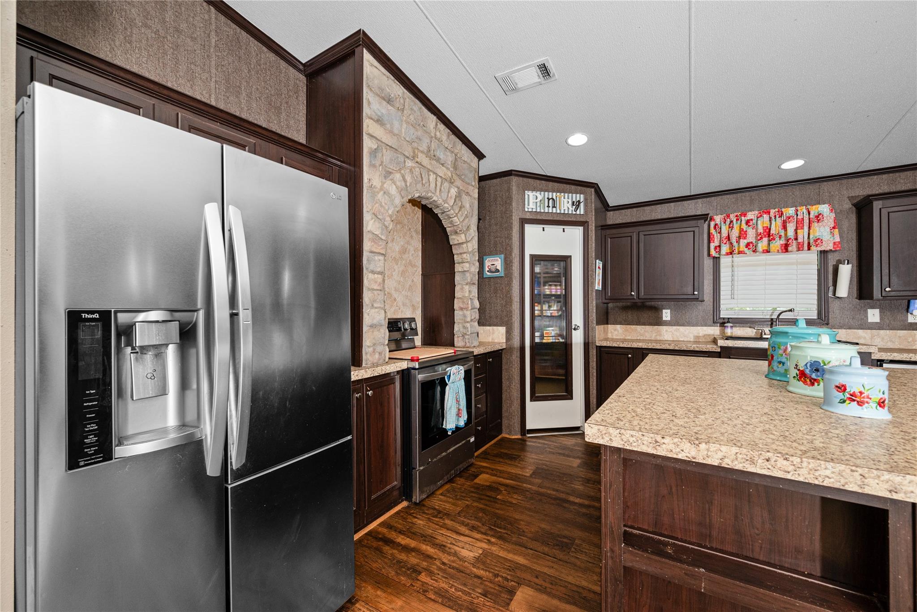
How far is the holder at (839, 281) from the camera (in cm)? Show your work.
Edges: (845, 259), (837, 298)
Real span ≈ 34.9 cm
Apparent span = sqrt((845 - 837)^2 + (298 - 259)^2) = 40 px
Focal length ≈ 360 px
Distance from the camera = focal length * real span / apparent span = 360 * 34.9 / 40 = 314.1 cm
